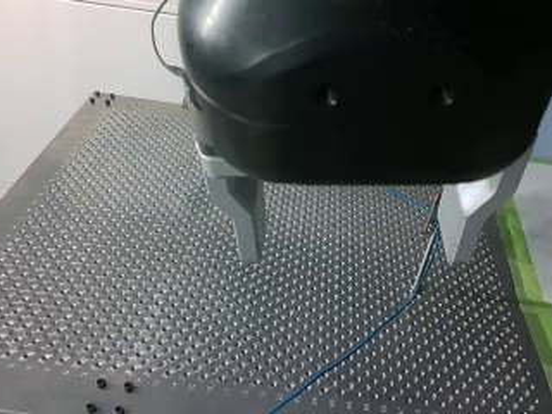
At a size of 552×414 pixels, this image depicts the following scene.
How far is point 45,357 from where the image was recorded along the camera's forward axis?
61.2 cm

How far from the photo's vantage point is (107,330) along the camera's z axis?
64.9 cm

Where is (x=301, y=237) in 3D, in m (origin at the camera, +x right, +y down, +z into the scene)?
(0.039, 0.047, 0.818)

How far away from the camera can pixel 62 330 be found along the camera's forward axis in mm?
645

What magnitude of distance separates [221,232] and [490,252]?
0.433m

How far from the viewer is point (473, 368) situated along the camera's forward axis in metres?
0.642

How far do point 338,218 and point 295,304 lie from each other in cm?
21.0

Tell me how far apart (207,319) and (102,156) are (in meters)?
0.417

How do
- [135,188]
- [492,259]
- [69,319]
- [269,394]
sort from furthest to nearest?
[135,188] → [492,259] → [69,319] → [269,394]

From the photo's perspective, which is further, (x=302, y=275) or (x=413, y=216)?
(x=413, y=216)

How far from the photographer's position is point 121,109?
1081mm

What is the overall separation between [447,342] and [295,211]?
1.067 ft

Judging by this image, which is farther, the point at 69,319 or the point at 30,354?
the point at 69,319

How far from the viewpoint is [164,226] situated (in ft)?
2.659

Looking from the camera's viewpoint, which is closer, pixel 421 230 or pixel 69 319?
pixel 69 319

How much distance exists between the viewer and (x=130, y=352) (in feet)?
2.053

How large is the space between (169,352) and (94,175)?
392mm

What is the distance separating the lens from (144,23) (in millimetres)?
1499

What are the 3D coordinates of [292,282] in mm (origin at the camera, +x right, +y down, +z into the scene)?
(23, 106, 738)

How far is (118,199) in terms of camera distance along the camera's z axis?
85.4 centimetres

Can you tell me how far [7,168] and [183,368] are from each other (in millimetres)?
1524

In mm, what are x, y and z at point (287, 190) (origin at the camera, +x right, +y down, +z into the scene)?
(20, -29, 913)

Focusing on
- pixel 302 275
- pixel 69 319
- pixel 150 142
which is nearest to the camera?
pixel 69 319
